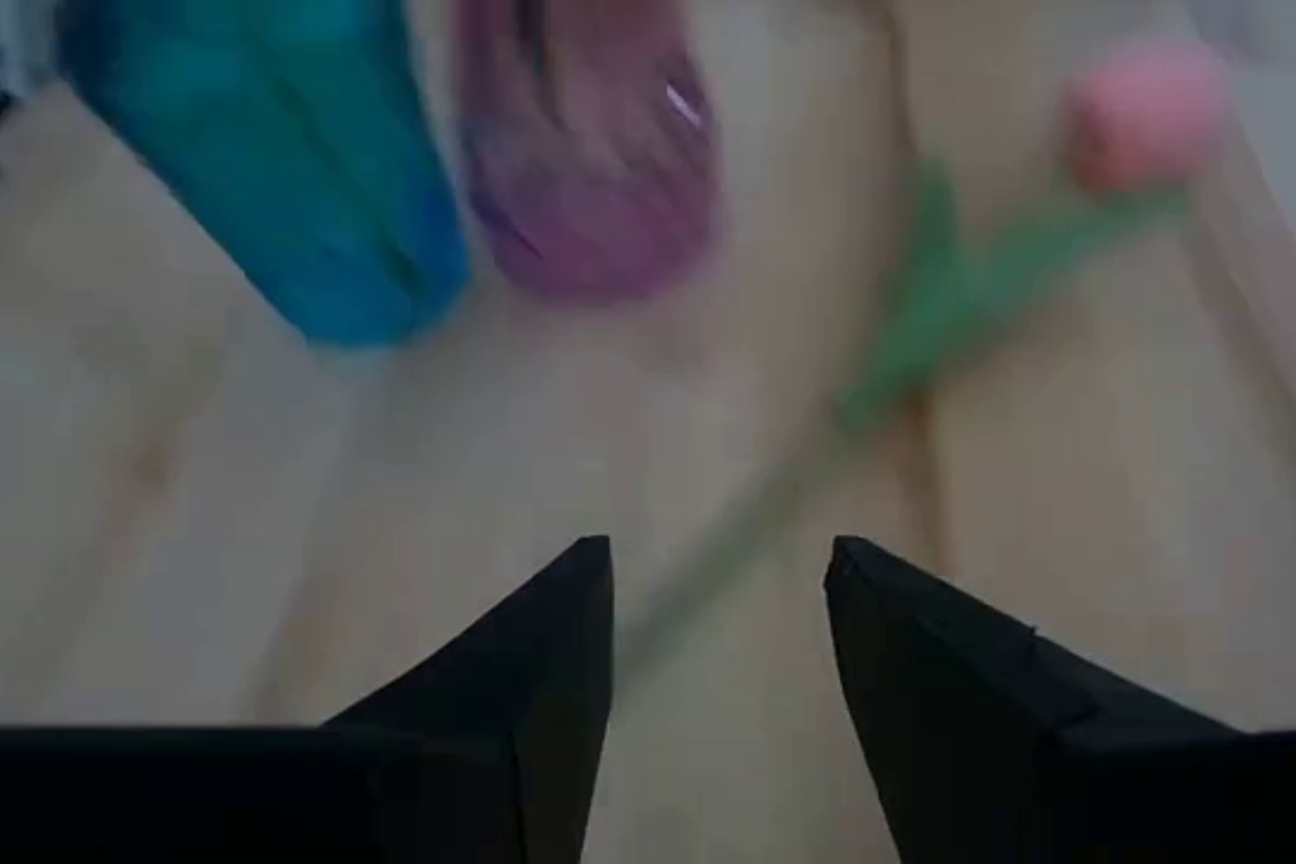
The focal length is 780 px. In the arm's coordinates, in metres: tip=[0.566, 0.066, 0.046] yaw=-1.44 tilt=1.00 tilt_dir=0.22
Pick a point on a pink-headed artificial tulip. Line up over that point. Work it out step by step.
Pink-headed artificial tulip: at (973, 274)
Going straight down, the gripper lands at: (744, 686)
Offset right in the picture ≈ 0.062 m
Offset up in the picture ≈ 0.093 m
Picture right, in the arm's axes = (cos(yaw), sin(yaw)) = (cos(-1.44), sin(-1.44)) = (0.130, -0.991)
Picture up, in the arm's axes = (-sin(yaw), cos(yaw)) = (0.991, 0.130)
Move = offset right × picture right + offset up × picture up = 0.062 × (0.130, -0.991) + 0.093 × (0.991, 0.130) = (0.100, -0.049) m
Goal = tip + move = (0.566, 0.066) + (0.100, -0.049) = (0.666, 0.017) m
Length of the move = √(0.100² + (-0.049)²) = 0.111 m
Already lined up (within 0.02 m)? 0.111 ≥ 0.02, so no
